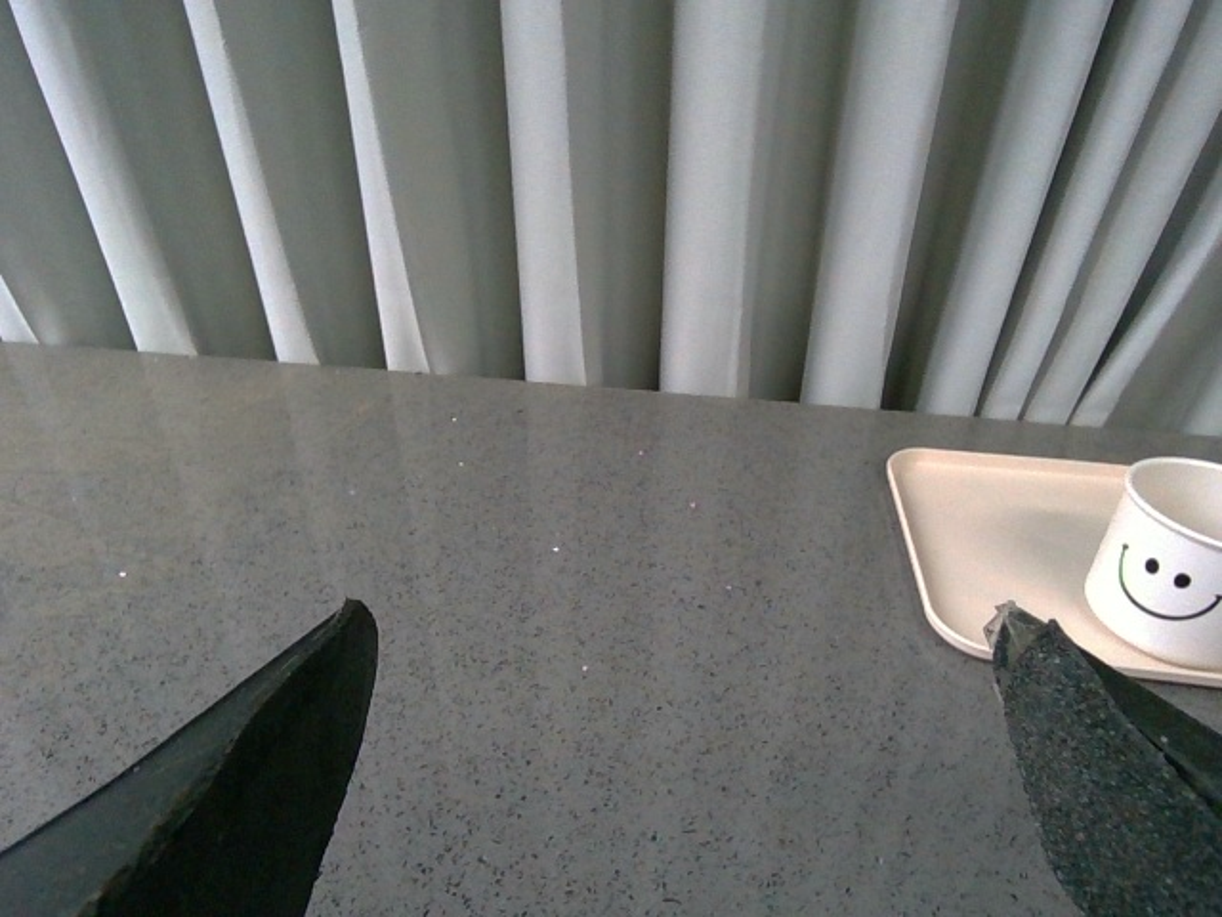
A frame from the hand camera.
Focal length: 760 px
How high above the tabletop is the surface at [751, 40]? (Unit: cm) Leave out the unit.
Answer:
29.3
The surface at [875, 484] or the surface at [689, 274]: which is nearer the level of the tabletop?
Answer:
surface at [875, 484]
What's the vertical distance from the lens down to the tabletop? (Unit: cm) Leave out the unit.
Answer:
30.7
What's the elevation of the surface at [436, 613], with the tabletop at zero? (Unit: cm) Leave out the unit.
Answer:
0.0
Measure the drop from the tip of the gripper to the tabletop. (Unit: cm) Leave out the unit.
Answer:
23.7
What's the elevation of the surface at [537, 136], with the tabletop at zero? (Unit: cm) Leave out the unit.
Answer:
22.5
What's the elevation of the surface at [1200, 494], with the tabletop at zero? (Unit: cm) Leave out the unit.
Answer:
7.2
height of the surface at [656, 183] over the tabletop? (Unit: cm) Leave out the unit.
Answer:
18.5
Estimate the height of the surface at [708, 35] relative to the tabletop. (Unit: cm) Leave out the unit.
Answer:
29.5
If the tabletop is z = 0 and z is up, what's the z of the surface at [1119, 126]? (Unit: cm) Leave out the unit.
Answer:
24.5
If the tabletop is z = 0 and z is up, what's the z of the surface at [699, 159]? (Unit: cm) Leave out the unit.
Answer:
21.0
